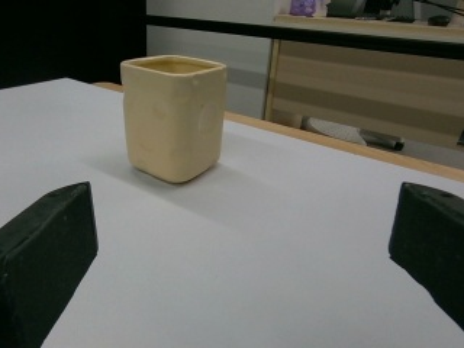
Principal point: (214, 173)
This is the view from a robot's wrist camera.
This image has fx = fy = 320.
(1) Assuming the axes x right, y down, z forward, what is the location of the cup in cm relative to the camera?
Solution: (-3.4, -4.9, 27.3)
